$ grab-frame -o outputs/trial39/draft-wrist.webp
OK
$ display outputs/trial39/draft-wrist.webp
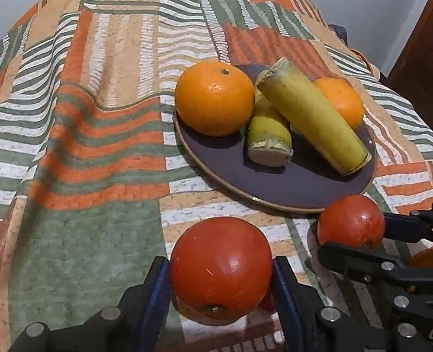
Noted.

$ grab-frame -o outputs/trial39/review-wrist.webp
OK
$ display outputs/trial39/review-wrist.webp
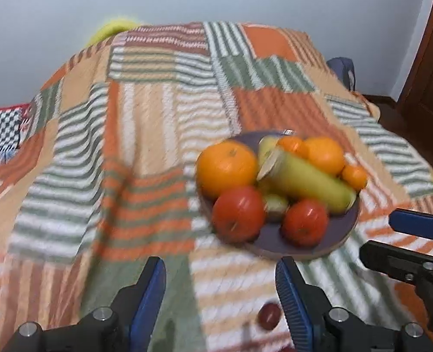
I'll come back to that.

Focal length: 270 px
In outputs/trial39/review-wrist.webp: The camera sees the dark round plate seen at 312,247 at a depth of 0.243m.
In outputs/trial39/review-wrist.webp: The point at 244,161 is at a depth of 0.267m.
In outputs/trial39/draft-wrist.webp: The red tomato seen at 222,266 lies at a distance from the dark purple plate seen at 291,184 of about 0.121m.
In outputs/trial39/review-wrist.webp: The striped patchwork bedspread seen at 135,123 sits 0.361m from the camera.
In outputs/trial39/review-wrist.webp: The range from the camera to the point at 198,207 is 0.281m.
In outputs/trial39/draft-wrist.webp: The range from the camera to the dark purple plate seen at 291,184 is 0.202m.
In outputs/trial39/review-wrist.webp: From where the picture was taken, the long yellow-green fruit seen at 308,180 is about 0.248m away.
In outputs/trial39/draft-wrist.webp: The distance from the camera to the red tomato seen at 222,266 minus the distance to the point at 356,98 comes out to -0.124m.
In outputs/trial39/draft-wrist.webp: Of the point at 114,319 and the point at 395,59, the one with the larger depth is the point at 395,59.
